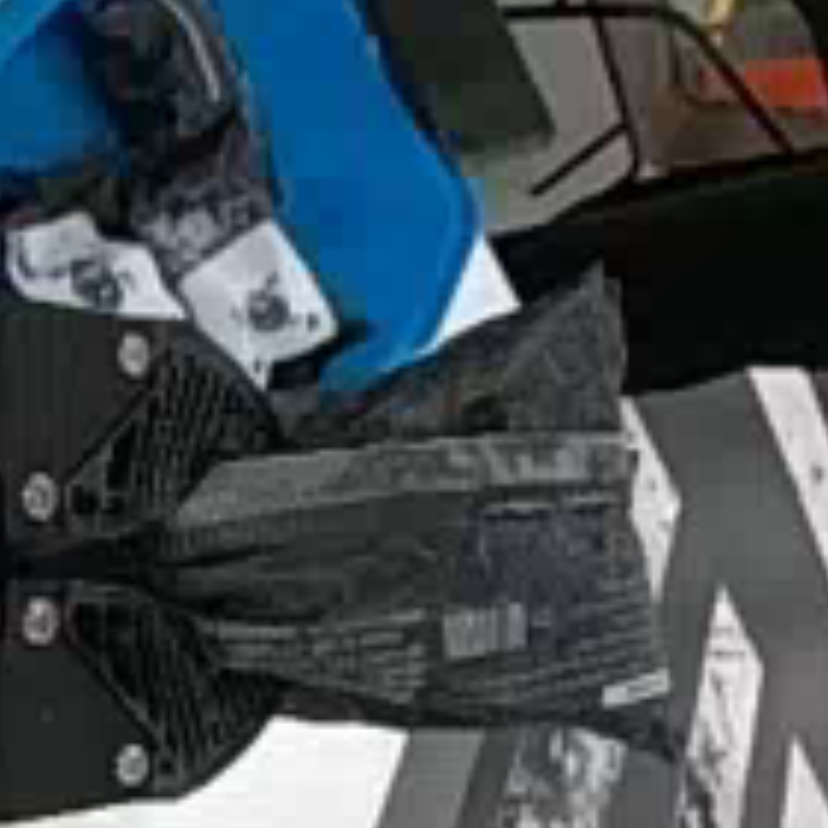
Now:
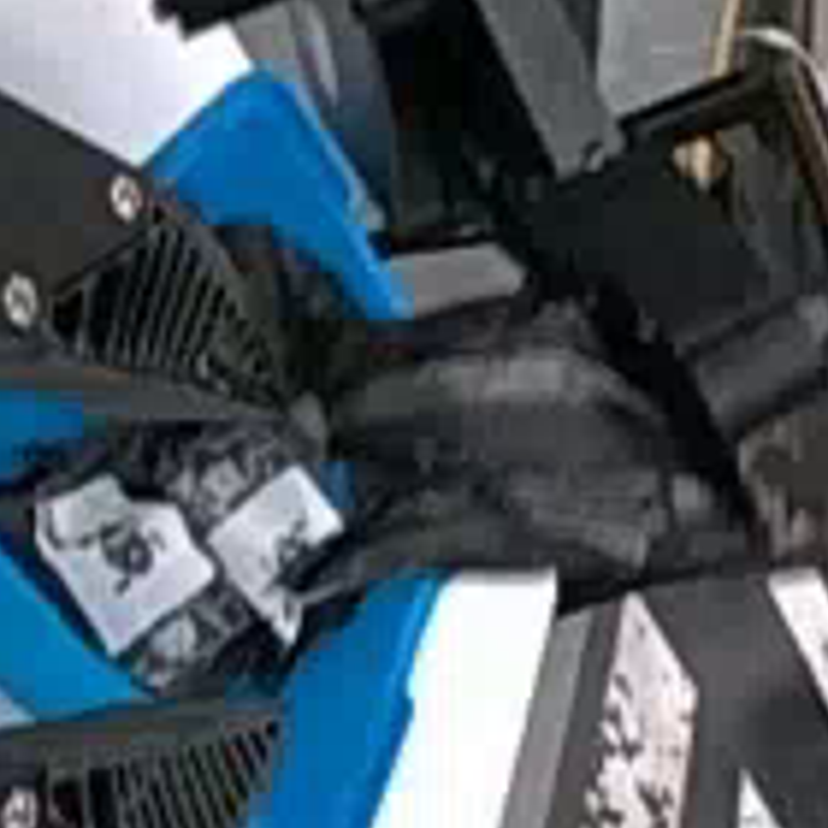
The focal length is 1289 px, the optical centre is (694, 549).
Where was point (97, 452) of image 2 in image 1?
[71, 186]
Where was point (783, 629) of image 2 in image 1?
[775, 452]
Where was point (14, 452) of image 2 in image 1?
out of view
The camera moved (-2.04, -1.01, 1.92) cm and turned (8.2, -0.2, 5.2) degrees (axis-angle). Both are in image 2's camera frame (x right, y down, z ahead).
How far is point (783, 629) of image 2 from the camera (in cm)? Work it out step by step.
In image 1: (775, 452)
Lens distortion: small
With the camera's turn undone = (775, 452) rotated by (-8.2, 0.2, -5.2) degrees = (779, 629)
Disparity in x = 779 - 783 = -4 px, too small to triangulate
Depth ≈ 426.7 cm
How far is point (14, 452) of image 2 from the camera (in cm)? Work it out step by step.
In image 1: out of view, so can't triangulate
Depth ≈ 48.7 cm
